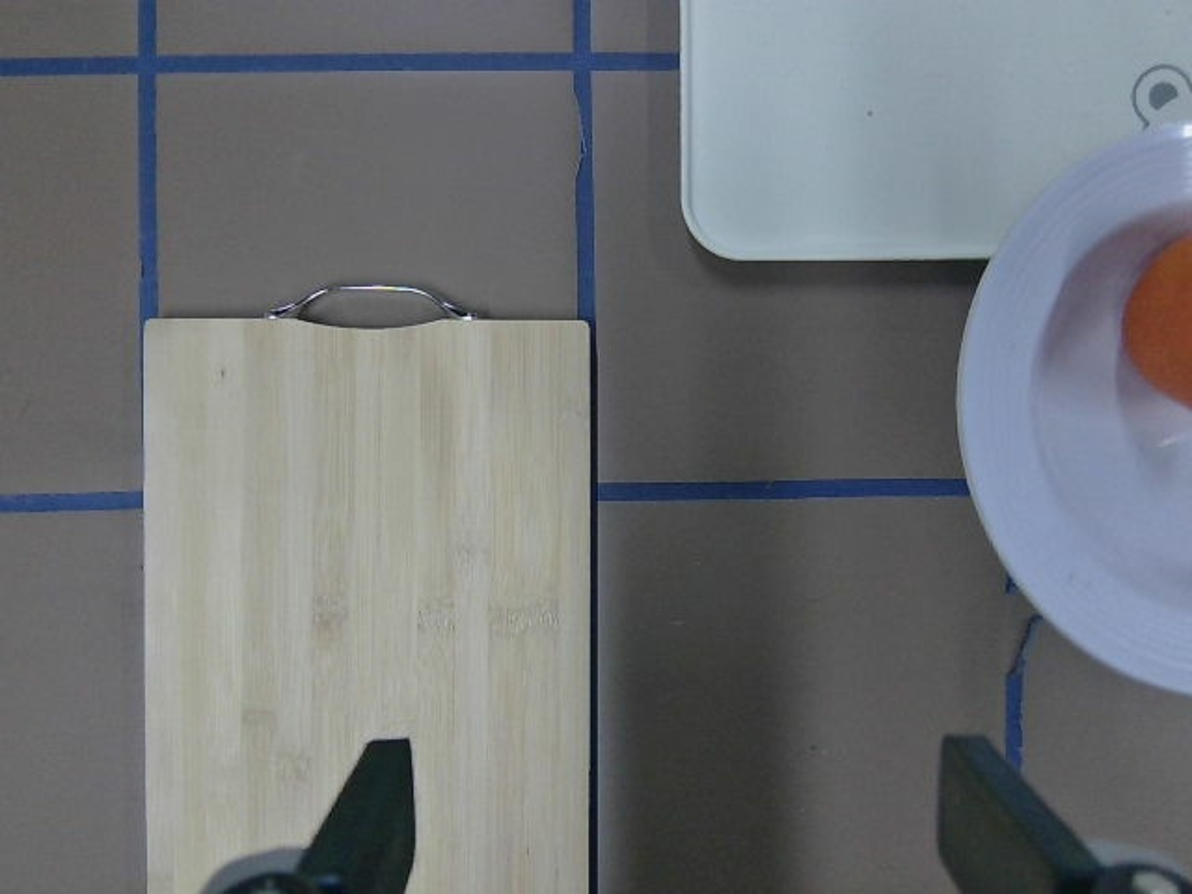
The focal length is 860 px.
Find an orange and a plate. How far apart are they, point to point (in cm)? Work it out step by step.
Orange: pixel (1157, 325), depth ~ 37.8 cm
Plate: pixel (1073, 447), depth ~ 41.2 cm
Offset in the image plane ~ 5.7 cm
Depth offset = 41.2 - 37.8 = 3.4 cm
Distance = sqrt(offset in the image plane**2 + depth offset**2) = sqrt(5.7**2 + 3.4**2) = 6.6 cm
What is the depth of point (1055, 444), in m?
0.409
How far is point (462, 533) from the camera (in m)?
0.469
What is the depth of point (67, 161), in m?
0.471
